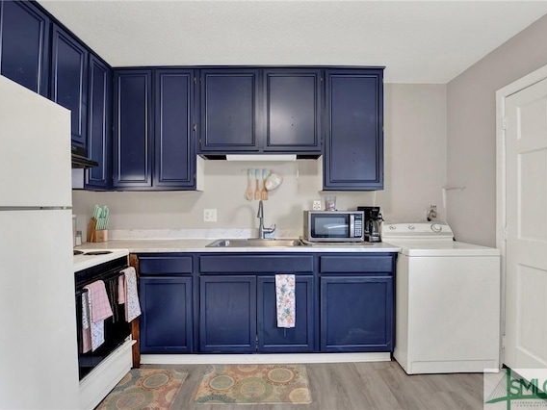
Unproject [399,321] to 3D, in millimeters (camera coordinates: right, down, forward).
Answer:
(961, 894, 2206)

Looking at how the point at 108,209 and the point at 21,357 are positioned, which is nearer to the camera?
the point at 21,357

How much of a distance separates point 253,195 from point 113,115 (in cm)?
140

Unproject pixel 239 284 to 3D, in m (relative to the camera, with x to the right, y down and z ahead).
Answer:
(-0.26, 0.61, 2.21)

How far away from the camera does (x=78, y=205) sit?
101 inches

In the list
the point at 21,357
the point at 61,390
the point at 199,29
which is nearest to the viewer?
the point at 21,357

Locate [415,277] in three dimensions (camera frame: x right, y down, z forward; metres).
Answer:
(1.01, 0.52, 2.06)

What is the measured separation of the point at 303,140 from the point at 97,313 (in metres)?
1.91

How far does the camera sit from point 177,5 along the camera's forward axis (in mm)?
1720

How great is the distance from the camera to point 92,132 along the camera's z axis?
2.21 m

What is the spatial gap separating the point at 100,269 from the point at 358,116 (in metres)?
2.25

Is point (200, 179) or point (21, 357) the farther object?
point (200, 179)

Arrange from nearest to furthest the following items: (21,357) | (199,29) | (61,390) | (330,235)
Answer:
(21,357), (61,390), (199,29), (330,235)

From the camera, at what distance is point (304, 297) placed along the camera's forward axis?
7.28 ft

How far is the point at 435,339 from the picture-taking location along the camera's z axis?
2.06 meters

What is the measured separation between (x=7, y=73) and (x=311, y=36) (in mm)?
1770

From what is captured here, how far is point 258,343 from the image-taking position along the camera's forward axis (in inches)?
86.9

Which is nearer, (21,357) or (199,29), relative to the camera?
(21,357)

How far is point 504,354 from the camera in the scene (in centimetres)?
209

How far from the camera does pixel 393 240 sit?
8.20ft

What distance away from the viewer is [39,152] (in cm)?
117

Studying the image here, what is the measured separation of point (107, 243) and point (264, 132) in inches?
66.2

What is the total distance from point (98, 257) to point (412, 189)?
8.91 feet
